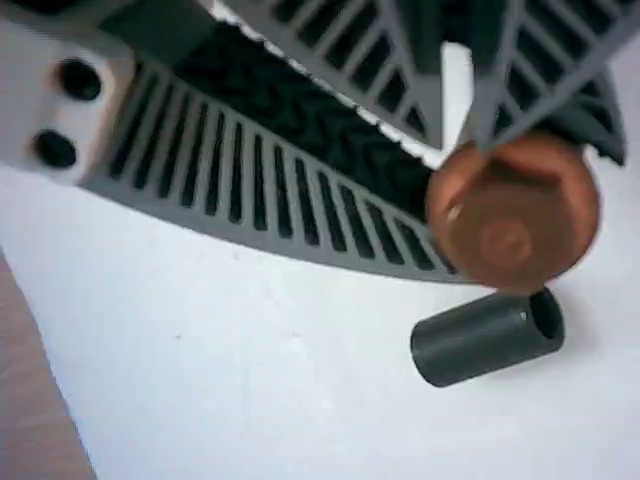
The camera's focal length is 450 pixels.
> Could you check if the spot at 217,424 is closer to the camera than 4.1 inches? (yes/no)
no
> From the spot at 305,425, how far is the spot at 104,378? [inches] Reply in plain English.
A straight line from the spot at 305,425 to the spot at 104,378 would be 3.6 inches long.
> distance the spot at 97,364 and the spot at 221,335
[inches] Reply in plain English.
In the real scene, the spot at 97,364 and the spot at 221,335 are separated by 2.1 inches, point to point.
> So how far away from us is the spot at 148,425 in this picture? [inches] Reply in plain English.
In this image, the depth of the spot at 148,425 is roughly 7.4 inches.
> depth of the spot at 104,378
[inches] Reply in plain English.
The range from the camera to the spot at 104,378 is 7.4 inches.
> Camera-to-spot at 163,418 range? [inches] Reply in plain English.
The spot at 163,418 appears at a camera distance of 7.5 inches.
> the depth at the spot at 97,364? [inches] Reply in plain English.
Looking through the camera, the spot at 97,364 is about 7.4 inches away.
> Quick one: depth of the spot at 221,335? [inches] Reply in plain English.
In this image, the depth of the spot at 221,335 is roughly 8.3 inches.
